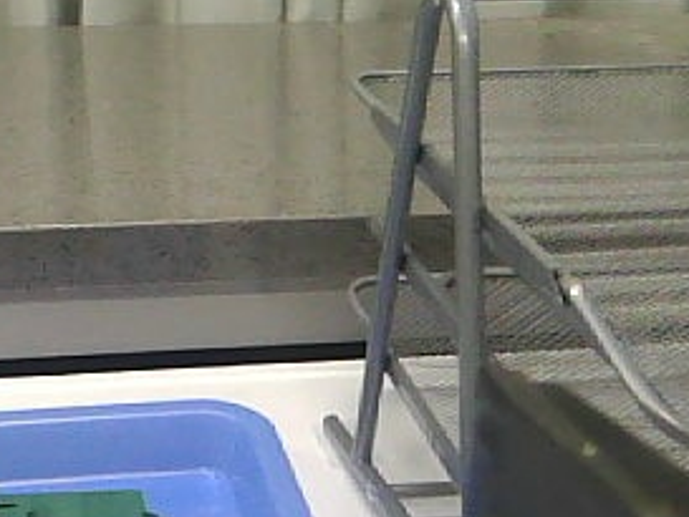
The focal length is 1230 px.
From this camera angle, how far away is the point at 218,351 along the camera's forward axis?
2.492ft

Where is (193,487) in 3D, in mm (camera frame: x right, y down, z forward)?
(-75, 114, 617)

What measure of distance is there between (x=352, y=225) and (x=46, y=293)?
0.603 feet

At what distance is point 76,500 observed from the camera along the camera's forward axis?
1.802 ft

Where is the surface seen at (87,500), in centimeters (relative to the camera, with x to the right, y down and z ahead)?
(-11.5, 10.8, 55.0)

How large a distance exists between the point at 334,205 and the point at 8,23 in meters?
0.572

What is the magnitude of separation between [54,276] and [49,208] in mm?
43

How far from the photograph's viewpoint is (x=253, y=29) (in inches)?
47.76

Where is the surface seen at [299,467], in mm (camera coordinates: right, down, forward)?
(-24, 108, 650)

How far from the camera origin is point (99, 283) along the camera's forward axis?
0.715m

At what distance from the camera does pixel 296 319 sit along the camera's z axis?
76.0 centimetres

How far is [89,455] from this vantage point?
61.9cm

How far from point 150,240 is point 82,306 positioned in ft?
0.192

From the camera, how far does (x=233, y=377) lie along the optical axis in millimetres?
737

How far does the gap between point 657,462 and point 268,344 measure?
0.669 metres

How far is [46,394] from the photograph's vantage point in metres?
0.699

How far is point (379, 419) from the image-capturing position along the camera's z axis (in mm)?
688
